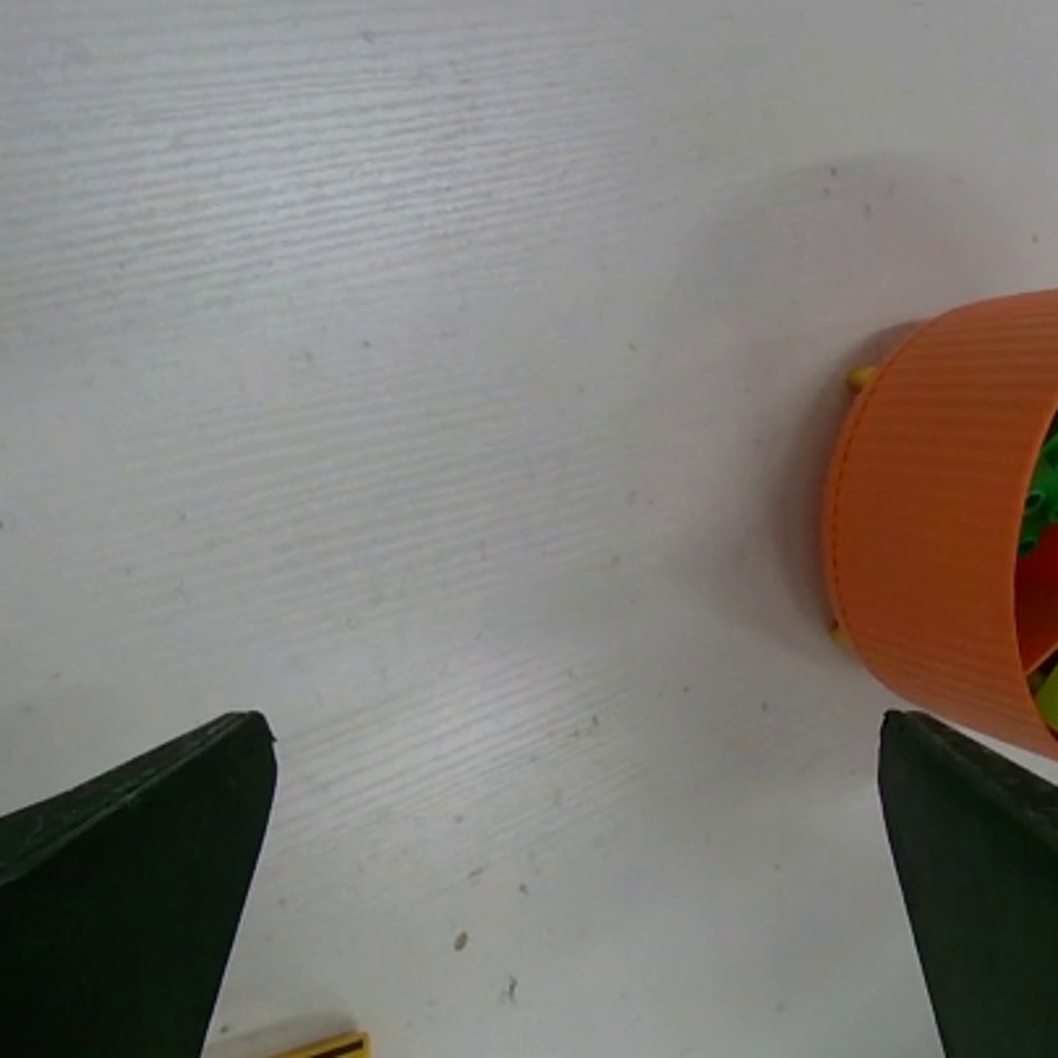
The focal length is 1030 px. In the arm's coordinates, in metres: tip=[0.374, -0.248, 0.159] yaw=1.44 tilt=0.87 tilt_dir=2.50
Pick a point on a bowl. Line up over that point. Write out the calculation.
Bowl: pixel (941, 557)
Going straight down, the gripper lands at: (316, 608)
Gap right in the picture ≈ 0.157 m
Gap up in the picture ≈ 0.011 m
Picture right, in the arm's axes = (cos(yaw), sin(yaw)) = (cos(1.44), sin(1.44)) = (0.130, 0.991)
Picture up, in the arm's axes = (-sin(yaw), cos(yaw)) = (-0.991, 0.130)
Move = gap right · picture right + gap up · picture up = 0.157 · (0.130, 0.991) + 0.011 · (-0.991, 0.130) = (0.010, 0.157) m
New position = tip + move = (0.374, -0.248) + (0.010, 0.157) = (0.384, -0.091) m
Length of the move = √(0.010² + 0.157²) = 0.157 m
Lined up already (within 0.02 m)? 0.157 ≥ 0.02, so no
